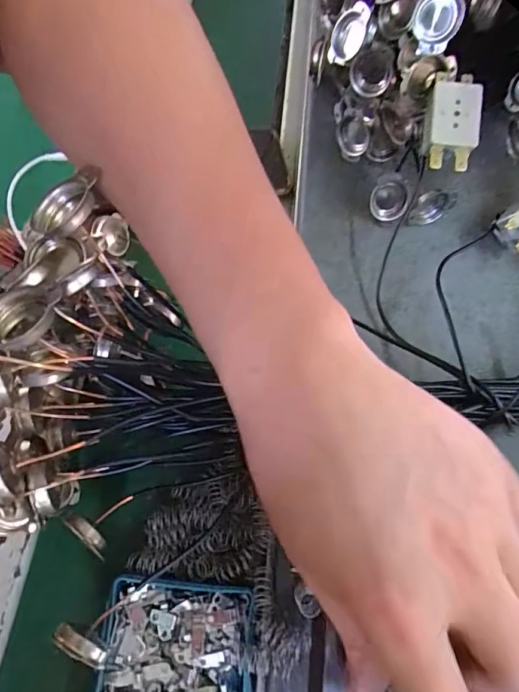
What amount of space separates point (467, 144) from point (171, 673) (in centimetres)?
33.1

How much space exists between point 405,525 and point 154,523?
14.8 centimetres

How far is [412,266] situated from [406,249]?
0.049 feet

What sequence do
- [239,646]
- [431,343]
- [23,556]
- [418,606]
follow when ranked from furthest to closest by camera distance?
[431,343] → [23,556] → [239,646] → [418,606]

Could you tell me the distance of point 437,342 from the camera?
29.1 centimetres

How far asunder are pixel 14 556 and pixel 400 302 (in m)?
0.274

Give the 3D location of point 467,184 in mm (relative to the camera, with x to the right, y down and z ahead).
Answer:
(168, -130, 362)

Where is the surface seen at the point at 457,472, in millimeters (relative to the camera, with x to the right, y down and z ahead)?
(64, 41, 145)

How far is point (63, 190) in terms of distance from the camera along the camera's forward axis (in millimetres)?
177

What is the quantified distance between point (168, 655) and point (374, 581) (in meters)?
0.140

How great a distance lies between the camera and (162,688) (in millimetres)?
212

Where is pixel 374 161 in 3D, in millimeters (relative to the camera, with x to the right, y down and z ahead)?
(92, -148, 358)

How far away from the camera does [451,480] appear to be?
14.3 cm

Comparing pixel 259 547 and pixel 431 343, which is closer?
pixel 259 547

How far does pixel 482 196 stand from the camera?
36.3 centimetres

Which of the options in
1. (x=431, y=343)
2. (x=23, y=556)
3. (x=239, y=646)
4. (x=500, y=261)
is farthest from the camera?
(x=500, y=261)

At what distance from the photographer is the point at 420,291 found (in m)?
0.308

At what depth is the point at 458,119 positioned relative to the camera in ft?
0.893

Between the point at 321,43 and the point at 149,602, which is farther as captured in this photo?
the point at 321,43

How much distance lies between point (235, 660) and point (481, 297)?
266 millimetres

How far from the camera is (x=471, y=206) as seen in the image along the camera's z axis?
0.356 meters

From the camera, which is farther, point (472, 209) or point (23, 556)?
point (472, 209)

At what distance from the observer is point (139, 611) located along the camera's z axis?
22.0cm
